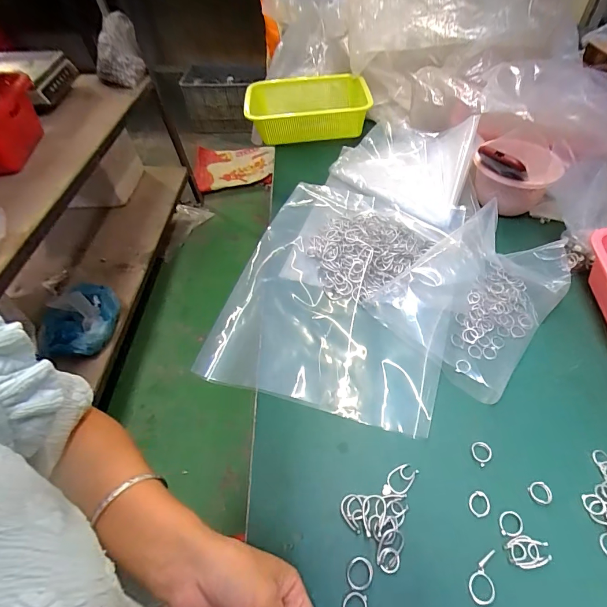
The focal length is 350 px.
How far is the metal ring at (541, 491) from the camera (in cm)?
35.2
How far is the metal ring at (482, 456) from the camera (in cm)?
37.4
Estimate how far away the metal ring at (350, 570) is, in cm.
30.4
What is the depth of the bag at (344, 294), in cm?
49.9
